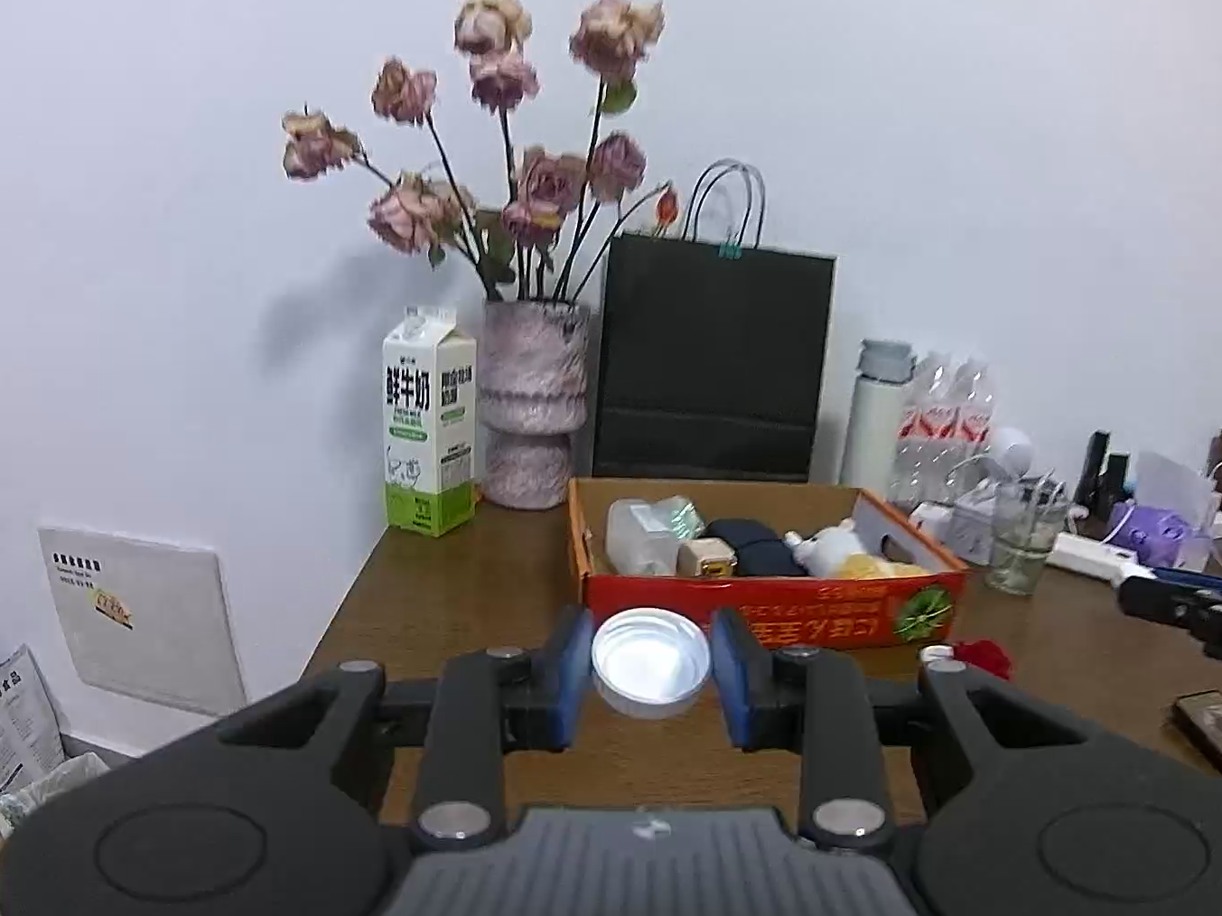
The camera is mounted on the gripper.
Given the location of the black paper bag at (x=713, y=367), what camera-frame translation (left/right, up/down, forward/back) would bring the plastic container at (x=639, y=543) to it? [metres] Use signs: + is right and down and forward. 0.077, -0.173, 0.178
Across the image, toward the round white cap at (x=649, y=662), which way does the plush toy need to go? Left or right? left
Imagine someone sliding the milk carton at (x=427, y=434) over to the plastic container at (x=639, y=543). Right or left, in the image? right
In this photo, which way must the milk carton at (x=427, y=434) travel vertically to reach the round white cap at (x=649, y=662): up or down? down
